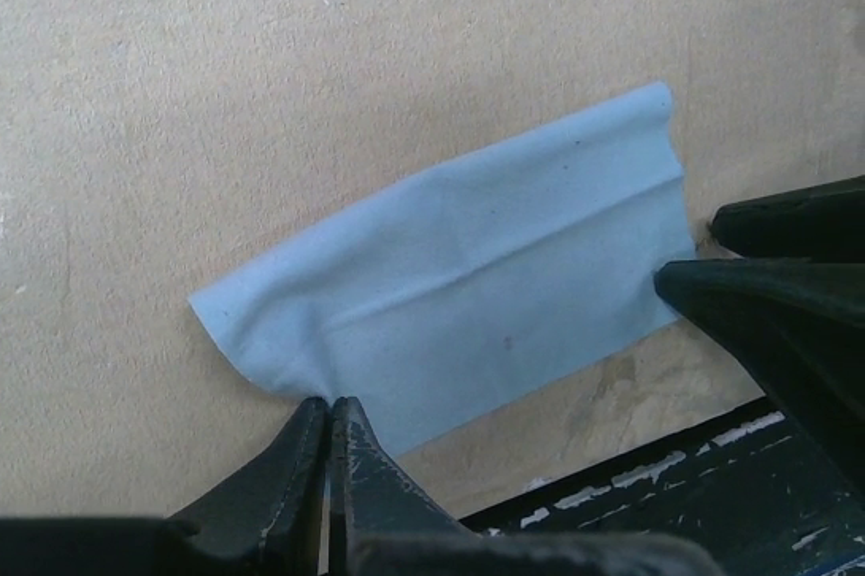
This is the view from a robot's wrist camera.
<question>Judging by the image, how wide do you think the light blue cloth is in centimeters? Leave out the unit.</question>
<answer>6.8</answer>
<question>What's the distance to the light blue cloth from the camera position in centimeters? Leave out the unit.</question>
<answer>16.4</answer>
